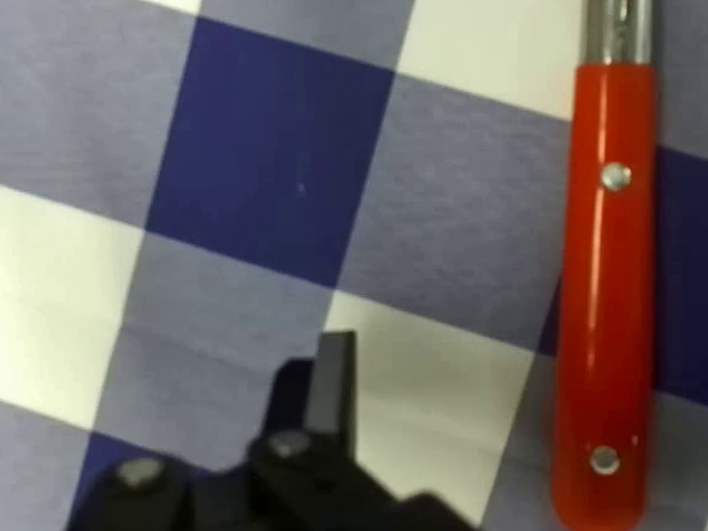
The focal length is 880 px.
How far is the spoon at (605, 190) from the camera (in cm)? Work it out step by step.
Physical size ≈ 1.5 cm
Opposite edges: (566, 189), (655, 193)
Apparent size = √((655 - 566)² + (193 - 189)²) = 89 px
Distance = focal length · physical size / apparent size = 880 · 1.5 / 89 = 14.8 cm
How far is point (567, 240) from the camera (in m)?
0.158
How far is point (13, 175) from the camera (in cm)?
18.1
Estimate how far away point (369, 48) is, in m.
0.168
